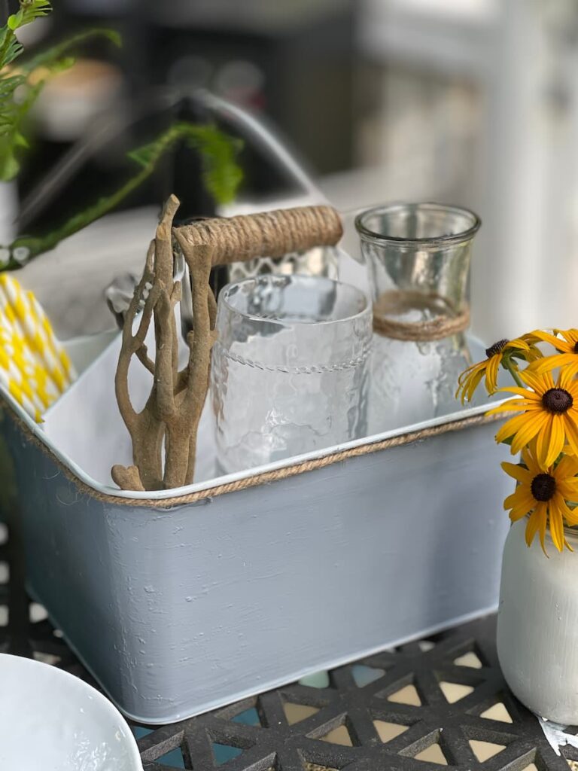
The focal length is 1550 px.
Of the two, pixel (109, 501) and the textured glass jar at (417, 309), which one is farther back? textured glass jar at (417, 309)
Checking: how far is the hammered glass tumbler from my camera right now, in metres? Digits only. 0.841
Compute the depth of the twine band on jar at (416, 327) in camera coordinates. (Unit: metres) Digits only. 0.879
What's the camera depth reading for pixel (445, 573), in metres? Digits only. 0.892
Please tell me the depth of pixel (445, 428) as seen from the camera. (Unit: metres) Digits only. 0.844
distance camera the twine wrapped handle
(Unit: metres) Digits only. 0.862
Range to pixel (323, 361), in metres? Digits only. 0.852
